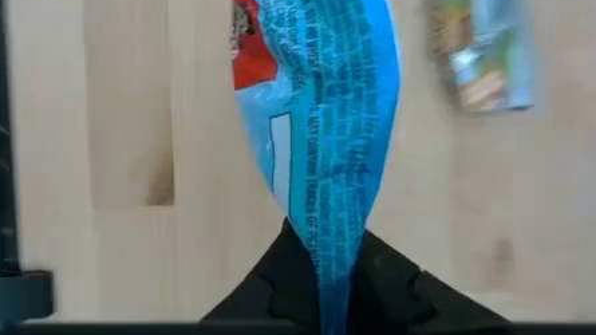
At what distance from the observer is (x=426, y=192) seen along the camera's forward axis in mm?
219

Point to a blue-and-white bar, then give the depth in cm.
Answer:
(316, 75), 7.7 cm

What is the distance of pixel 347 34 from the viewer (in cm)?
7.5

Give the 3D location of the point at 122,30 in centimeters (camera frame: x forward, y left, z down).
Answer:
(22.3, 9.2, -7.2)

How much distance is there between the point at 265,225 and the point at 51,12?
0.529 feet

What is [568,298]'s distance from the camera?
219mm

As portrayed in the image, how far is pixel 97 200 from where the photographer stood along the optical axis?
232mm

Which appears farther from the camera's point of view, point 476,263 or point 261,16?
point 476,263

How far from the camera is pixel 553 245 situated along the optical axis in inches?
8.56

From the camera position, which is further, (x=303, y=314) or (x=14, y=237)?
(x=14, y=237)

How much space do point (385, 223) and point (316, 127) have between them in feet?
0.506

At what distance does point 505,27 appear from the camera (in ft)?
0.645

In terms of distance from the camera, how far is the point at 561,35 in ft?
0.684

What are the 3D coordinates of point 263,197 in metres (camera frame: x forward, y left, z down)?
(0.225, 0.018, 0.016)

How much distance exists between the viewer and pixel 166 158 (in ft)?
0.745

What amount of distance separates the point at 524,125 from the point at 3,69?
0.895 feet

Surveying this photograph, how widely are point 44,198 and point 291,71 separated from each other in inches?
8.31

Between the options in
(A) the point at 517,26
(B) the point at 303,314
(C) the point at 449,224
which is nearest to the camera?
(B) the point at 303,314
